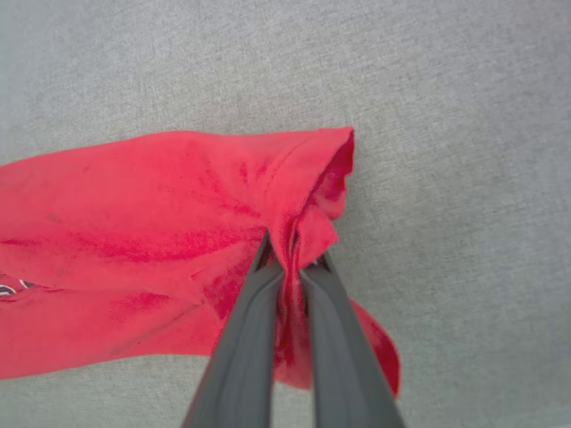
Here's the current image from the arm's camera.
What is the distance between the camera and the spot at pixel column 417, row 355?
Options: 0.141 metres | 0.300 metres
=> 0.141 metres
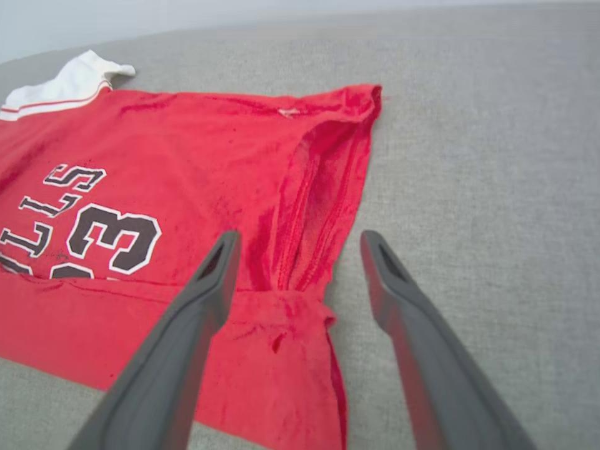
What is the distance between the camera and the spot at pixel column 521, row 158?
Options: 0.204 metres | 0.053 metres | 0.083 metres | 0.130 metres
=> 0.204 metres
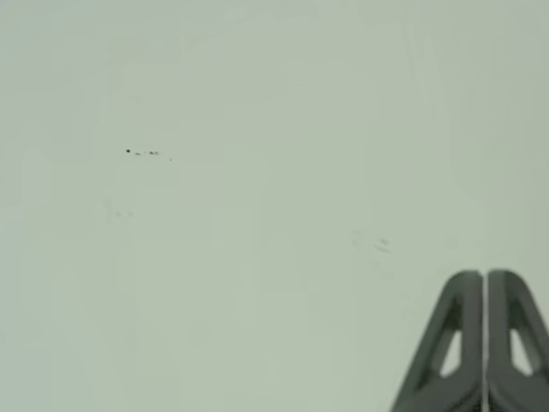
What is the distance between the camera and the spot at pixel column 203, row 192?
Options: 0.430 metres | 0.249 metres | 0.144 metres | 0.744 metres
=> 0.744 metres
